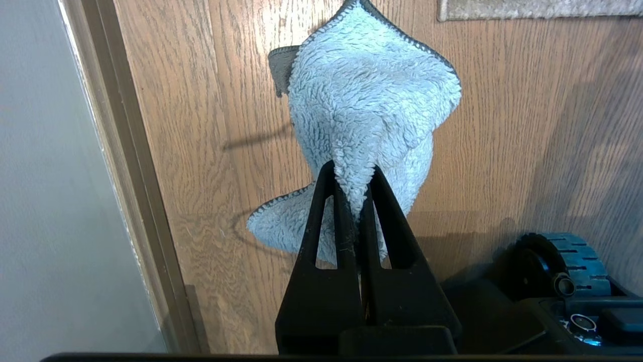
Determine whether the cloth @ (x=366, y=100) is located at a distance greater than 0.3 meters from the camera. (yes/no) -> no
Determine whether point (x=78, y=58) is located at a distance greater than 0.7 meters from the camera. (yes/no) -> no
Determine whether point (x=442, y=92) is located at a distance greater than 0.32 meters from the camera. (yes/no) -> no
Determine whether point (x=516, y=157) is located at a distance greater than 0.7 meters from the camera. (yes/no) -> no
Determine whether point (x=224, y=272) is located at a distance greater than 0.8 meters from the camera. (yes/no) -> no
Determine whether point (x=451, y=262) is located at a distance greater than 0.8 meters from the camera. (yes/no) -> no
